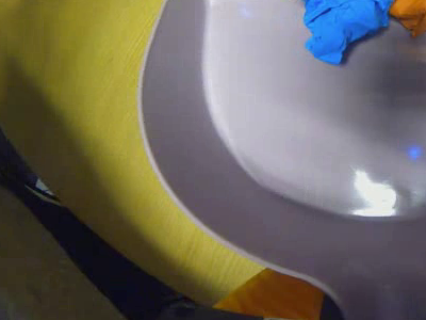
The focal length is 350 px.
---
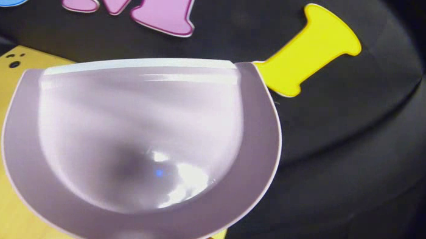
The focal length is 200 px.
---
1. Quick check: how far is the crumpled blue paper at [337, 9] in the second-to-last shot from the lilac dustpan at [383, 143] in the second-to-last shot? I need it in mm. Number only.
77
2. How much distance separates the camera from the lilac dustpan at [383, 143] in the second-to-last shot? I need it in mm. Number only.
141
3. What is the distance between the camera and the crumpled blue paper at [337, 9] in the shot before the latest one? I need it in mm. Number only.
139
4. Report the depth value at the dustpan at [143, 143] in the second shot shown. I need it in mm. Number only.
153
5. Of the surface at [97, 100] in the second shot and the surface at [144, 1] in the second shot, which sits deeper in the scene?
surface at [144, 1] in the second shot
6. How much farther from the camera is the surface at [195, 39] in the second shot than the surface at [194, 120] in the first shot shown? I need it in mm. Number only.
264
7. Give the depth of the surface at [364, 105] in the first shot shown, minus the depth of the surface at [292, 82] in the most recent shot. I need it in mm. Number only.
-310
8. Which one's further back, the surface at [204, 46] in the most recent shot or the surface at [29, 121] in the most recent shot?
surface at [204, 46] in the most recent shot
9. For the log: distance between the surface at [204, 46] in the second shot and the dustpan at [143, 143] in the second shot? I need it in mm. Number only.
372
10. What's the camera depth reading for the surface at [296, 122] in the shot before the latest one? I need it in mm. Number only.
161
